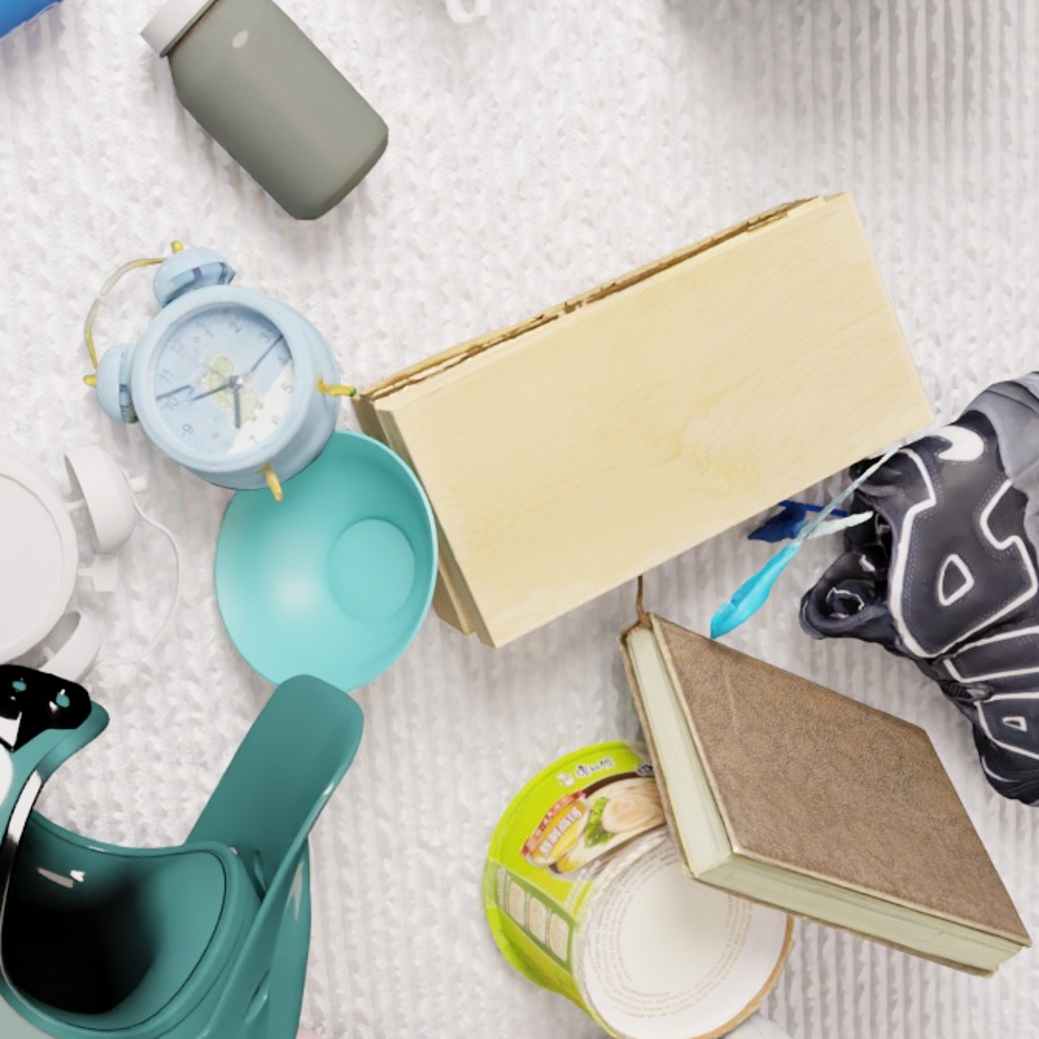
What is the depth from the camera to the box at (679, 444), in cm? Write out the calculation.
Opposite edges: (435, 522), (901, 322)
Actual size parallel to the image plane ≈ 24.3 cm
Size in the image = sqrt((901 - 435)^2 + (522 - 322)^2) = 507 px
Focal length ≈ 1420 px
Distance = focal length * actual size / size in the image = 1420 * 24.3 / 507 = 68.1 cm
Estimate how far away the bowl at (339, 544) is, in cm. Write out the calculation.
Opposite edges: (344, 430), (344, 691)
Actual size parallel to the image plane ≈ 12.2 cm
Size in the image = 691 - 430 = 261 px
Distance = focal length * actual size / size in the image = 1420 * 12.2 / 261 = 66.4 cm
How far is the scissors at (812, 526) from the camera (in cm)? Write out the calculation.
Opposite edges: (709, 637), (902, 444)
Actual size parallel to the image plane ≈ 13.4 cm
Size in the image = sqrt((902 - 709)^2 + (637 - 444)^2) = 273 px
Distance = focal length * actual size / size in the image = 1420 * 13.4 / 273 = 69.7 cm
